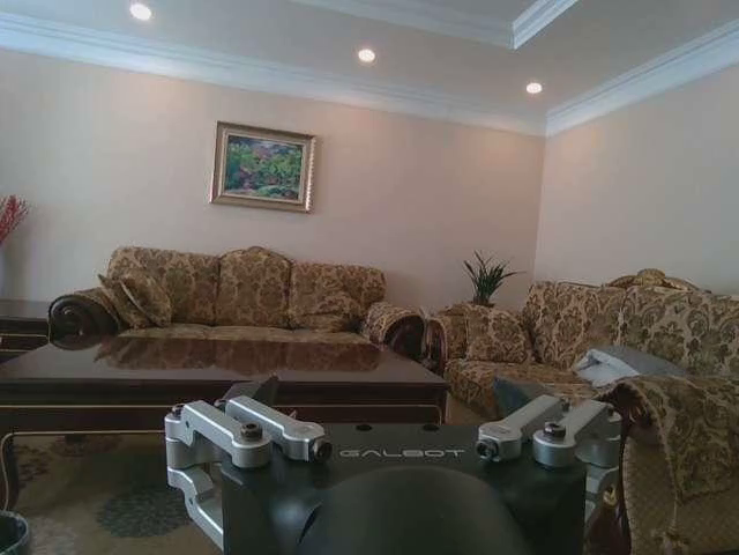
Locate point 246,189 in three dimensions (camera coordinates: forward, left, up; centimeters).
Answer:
(362.6, 94.5, 73.0)

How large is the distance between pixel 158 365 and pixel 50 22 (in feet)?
9.719

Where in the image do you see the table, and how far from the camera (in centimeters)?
(208, 360), 192.7 centimeters

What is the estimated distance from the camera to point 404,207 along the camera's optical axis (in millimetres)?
3972

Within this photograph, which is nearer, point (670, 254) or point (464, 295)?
point (670, 254)

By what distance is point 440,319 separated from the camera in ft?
9.254

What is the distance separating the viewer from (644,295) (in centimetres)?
219.5

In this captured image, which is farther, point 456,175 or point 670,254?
point 456,175

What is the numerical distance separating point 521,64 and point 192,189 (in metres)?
2.670

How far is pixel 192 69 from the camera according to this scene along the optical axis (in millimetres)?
3489

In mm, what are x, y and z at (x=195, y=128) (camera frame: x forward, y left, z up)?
(3521, 1319, 1182)

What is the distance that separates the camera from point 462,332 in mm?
2771

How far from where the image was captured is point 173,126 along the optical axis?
137.07 inches

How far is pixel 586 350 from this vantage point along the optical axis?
242.5cm

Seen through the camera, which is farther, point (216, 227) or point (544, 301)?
point (216, 227)

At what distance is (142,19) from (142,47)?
326mm

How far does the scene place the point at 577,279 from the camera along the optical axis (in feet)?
12.203

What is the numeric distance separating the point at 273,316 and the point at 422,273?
4.595ft
